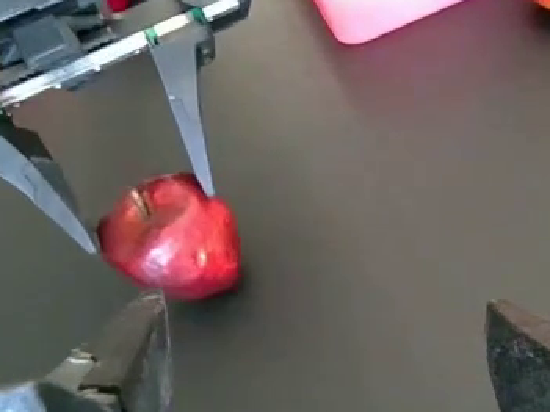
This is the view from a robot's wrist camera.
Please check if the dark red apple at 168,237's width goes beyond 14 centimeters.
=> No
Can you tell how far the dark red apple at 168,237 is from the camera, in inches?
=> 9.9
